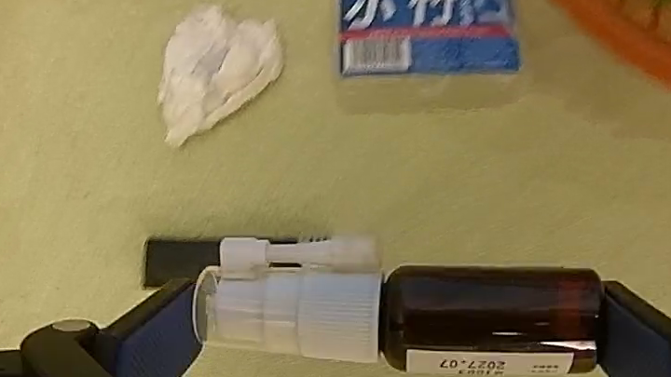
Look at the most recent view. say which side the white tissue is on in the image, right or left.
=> Left.
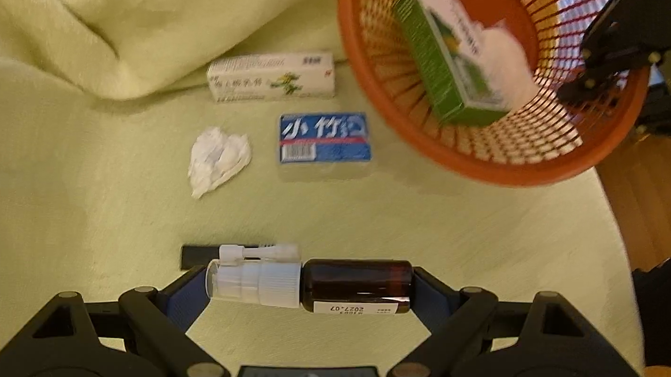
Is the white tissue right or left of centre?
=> Left.
